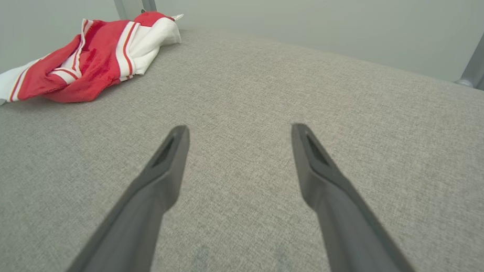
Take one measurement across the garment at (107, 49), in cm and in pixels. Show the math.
Real span ≈ 25.8 cm
Opposite edges: (0, 104), (171, 17)
Span in the image = √((171 − 0)² + (104 − 17)²) = 192 px
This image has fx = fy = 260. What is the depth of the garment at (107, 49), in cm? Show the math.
Depth = focal length × real span / span in the image = 260 × 25.8 / 192 = 34.9 cm
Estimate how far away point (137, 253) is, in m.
0.06
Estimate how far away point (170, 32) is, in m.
0.39
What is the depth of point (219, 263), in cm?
15.5
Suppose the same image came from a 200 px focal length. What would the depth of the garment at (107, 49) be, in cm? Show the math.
Depth = focal length × real span / span in the image = 200 × 25.8 / 192 = 26.9 cm
